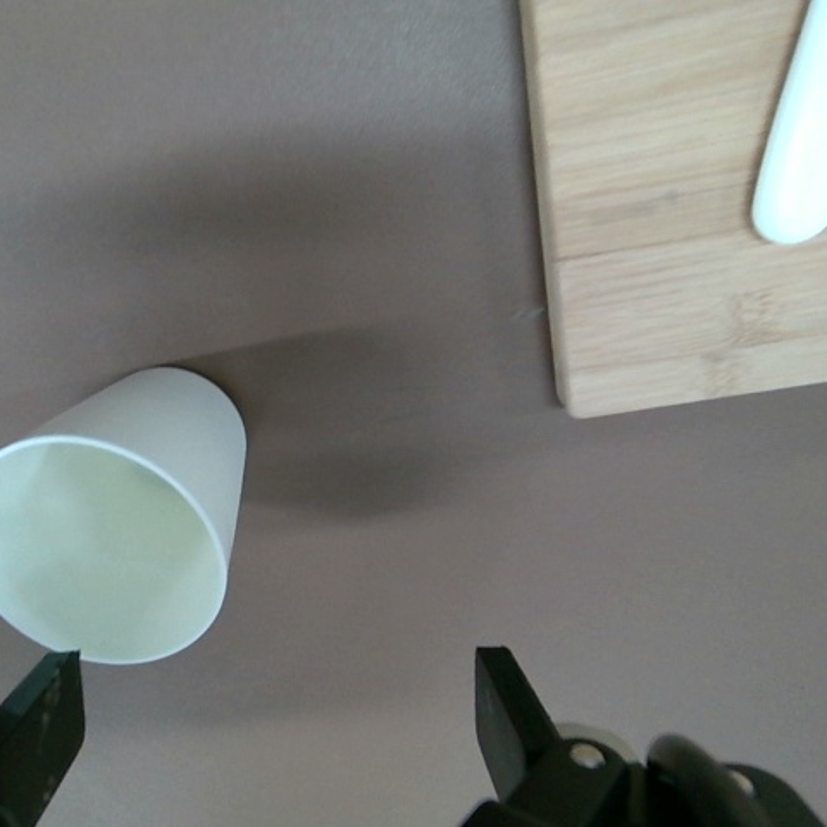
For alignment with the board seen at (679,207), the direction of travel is right.
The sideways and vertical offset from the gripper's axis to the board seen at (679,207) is 11.8 cm right and 11.8 cm up.
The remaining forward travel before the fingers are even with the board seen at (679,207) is 4.7 cm.
